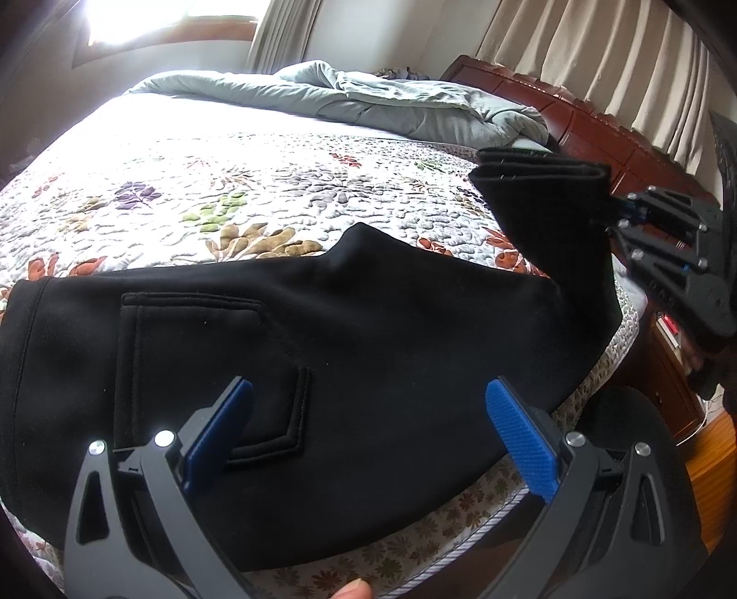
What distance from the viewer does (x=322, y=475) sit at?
0.12 meters

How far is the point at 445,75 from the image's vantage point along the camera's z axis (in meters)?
1.43

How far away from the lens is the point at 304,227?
286 millimetres

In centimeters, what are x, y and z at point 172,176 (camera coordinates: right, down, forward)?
(-27.8, -17.8, 29.6)

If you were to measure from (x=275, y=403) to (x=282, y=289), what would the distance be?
0.262 ft

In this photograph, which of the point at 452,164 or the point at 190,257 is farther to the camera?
the point at 452,164

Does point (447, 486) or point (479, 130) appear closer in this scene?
point (447, 486)

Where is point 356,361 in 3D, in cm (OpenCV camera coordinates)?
(-0.9, 3.8, 17.9)

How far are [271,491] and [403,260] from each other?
212mm

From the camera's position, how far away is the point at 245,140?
0.50m

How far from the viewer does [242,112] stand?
0.71 meters

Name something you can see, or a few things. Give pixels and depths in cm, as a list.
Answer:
- back pocket (207,369): 12.5 cm
- bed (193,194): 27.9 cm
- pants (369,332): 20.1 cm

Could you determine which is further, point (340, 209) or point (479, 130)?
point (479, 130)

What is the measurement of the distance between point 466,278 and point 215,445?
272mm

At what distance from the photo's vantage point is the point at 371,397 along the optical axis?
0.537 ft

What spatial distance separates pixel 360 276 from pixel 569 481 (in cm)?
20.3

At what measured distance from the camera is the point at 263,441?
4.64 inches

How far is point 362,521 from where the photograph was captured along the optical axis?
10.7cm
